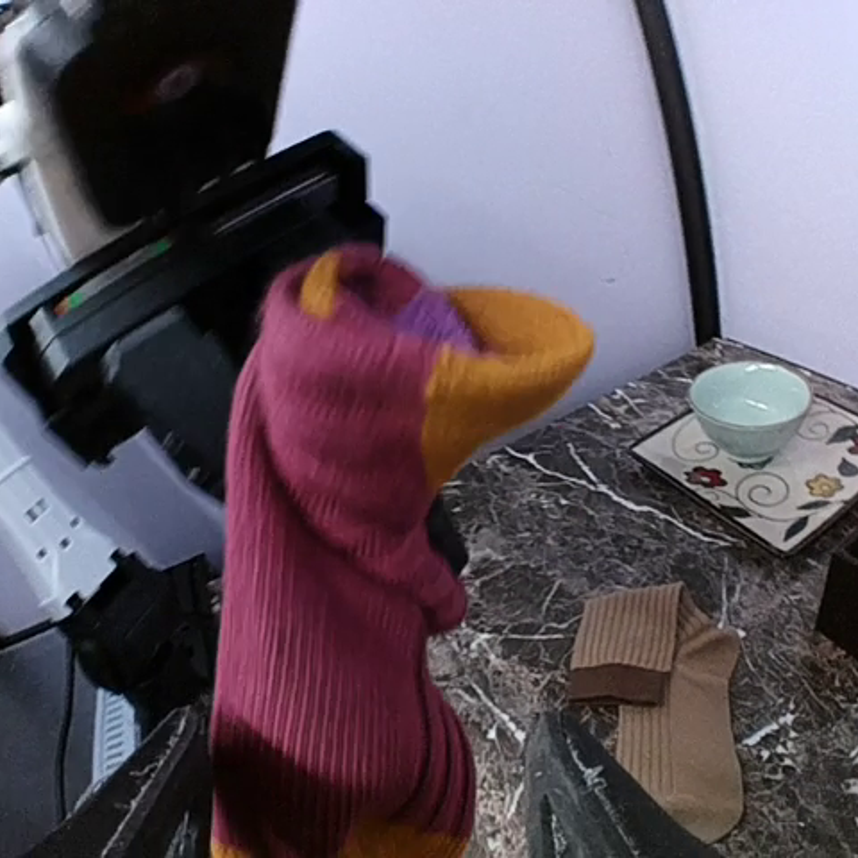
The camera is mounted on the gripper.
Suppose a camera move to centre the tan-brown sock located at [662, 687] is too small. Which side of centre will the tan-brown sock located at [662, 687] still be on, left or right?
Right
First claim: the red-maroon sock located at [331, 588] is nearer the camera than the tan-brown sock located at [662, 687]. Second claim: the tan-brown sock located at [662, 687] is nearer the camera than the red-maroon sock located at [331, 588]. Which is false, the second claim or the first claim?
The second claim
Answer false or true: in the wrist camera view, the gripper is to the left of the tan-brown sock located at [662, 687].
True
